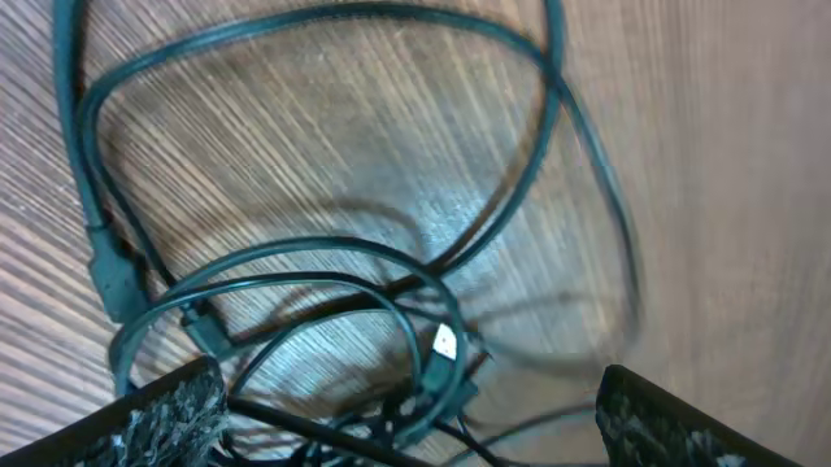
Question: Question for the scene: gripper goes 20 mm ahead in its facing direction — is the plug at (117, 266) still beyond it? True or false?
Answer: True

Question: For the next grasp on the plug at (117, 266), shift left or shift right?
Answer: Left

